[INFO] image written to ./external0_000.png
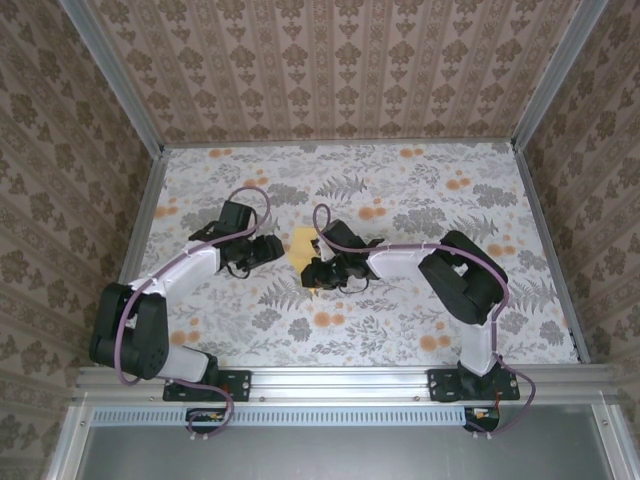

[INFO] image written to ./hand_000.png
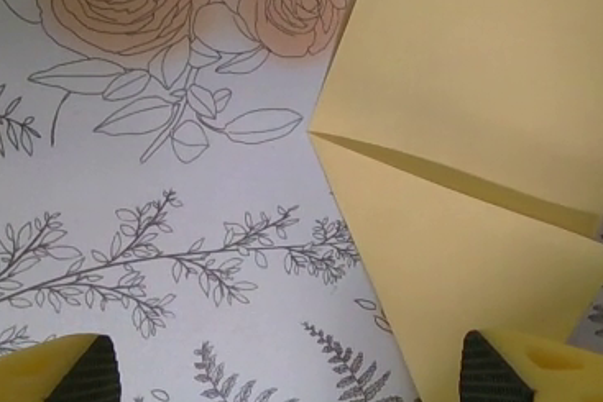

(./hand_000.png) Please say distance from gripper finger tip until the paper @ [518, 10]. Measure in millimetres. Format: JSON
{"answer_mm": 130}
